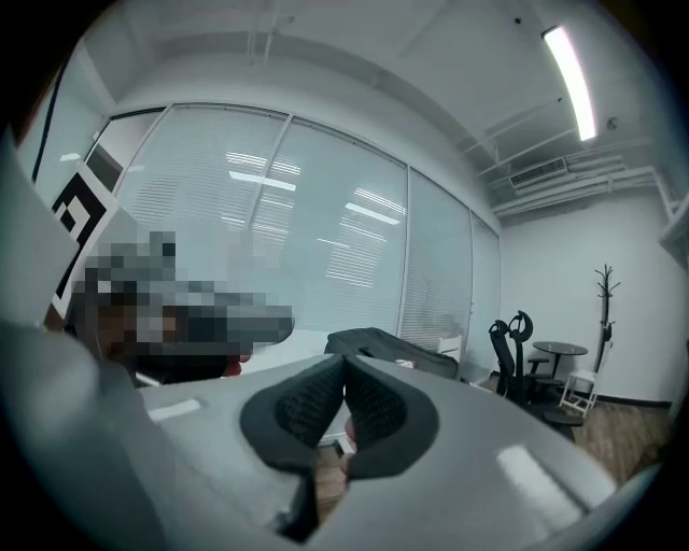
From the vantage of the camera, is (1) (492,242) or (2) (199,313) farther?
(1) (492,242)

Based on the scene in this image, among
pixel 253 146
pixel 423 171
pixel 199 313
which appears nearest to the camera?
pixel 199 313

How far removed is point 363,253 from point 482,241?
1.885 metres

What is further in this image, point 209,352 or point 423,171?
point 423,171

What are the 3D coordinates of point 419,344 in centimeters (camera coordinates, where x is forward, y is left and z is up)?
(122.2, -60.8, -57.0)

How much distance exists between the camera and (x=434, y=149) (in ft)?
4.974

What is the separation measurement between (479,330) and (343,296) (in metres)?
1.884

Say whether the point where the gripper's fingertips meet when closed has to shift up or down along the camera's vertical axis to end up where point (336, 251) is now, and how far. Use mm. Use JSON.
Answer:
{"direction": "up", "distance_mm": 207}

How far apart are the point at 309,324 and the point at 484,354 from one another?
7.971 ft

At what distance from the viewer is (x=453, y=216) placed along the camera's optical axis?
152.6cm

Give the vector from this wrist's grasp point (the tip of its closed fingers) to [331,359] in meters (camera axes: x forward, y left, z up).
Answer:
(-0.007, 0.003, -0.002)

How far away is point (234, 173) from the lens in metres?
0.765

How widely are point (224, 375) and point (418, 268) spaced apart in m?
1.344

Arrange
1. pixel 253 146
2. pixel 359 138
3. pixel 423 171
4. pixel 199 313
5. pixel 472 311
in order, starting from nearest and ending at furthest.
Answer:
pixel 199 313 → pixel 253 146 → pixel 359 138 → pixel 423 171 → pixel 472 311

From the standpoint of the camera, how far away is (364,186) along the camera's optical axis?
1104mm

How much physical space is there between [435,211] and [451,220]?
27.5cm

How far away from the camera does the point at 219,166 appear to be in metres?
0.726

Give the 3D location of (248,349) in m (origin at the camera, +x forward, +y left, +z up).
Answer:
(0.092, 0.064, -0.048)

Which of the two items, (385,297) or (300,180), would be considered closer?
(300,180)

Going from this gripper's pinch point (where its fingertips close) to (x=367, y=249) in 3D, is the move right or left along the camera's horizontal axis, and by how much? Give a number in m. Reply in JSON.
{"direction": "right", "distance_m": 0.153}

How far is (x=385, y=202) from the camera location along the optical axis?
45.97 inches

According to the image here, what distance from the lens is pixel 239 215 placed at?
30.65 inches

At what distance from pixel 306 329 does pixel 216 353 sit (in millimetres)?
868

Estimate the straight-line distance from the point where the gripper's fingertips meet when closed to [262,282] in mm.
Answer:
840

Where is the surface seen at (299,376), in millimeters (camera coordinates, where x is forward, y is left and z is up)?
(75, 24, -52)

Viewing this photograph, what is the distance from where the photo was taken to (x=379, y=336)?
0.678 meters

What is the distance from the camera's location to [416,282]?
1232 mm
